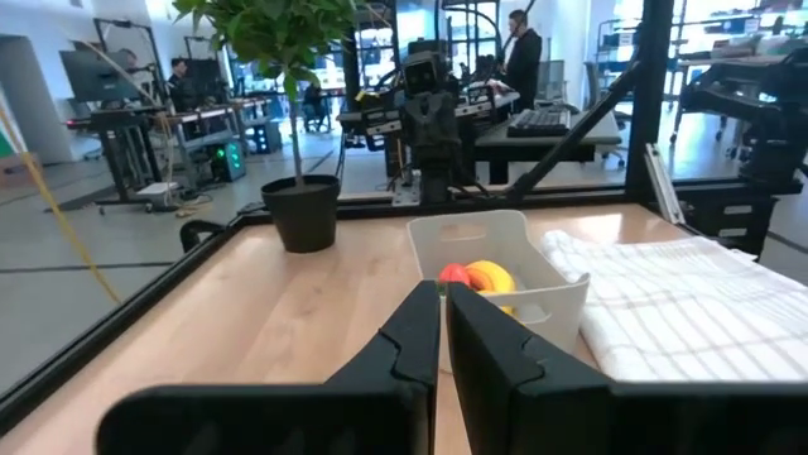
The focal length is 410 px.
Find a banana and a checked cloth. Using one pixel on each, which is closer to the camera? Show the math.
Banana: pixel (493, 279), depth ≈ 42.6 cm
Checked cloth: pixel (697, 316), depth ≈ 37.6 cm
Depths: 37.6 < 42.6
Closer: checked cloth
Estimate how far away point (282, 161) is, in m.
5.035
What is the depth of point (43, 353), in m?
1.793
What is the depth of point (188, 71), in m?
4.037
